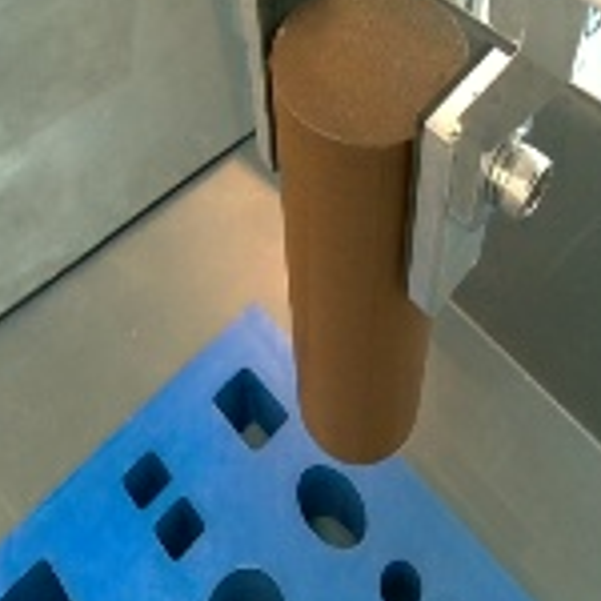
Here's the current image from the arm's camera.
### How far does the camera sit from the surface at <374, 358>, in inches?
I'd say 5.9 inches.

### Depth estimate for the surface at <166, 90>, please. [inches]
About 22.0 inches from the camera.

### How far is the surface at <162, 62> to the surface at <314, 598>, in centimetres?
Estimated: 38.2 centimetres.

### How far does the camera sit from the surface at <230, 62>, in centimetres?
Maybe 58.6 centimetres.

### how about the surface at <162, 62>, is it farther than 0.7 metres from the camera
No

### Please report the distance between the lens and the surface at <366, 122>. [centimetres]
The depth is 11.4 centimetres.

